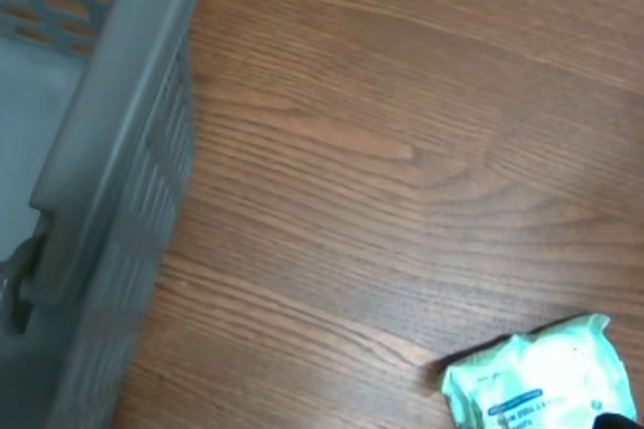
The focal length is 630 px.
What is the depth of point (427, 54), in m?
0.429
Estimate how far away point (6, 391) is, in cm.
16.0
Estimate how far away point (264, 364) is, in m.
0.393
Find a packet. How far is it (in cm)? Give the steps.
Pixel: (531, 389)
Endpoints: (455, 426), (624, 371)
Apparent size = sqrt((624 - 455)**2 + (426 - 371)**2) = 178 px
Real size ~ 10.6 cm
Distance from the camera = focal length * real size / apparent size = 630 * 10.6 / 178 = 37.5 cm
